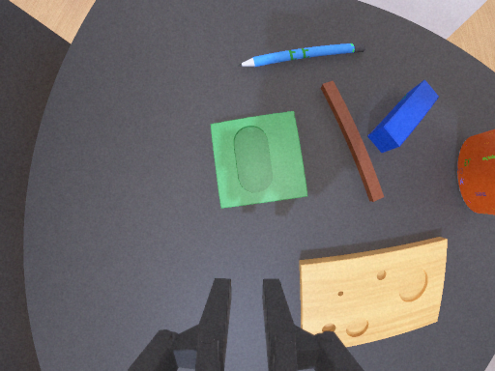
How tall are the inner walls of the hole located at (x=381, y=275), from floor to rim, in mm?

4

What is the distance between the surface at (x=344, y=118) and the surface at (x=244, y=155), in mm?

79

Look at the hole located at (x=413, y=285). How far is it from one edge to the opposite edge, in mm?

30

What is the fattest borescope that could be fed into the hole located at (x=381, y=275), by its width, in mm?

8

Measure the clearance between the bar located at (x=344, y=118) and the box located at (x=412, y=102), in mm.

9

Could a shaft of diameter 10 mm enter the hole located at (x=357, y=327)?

yes

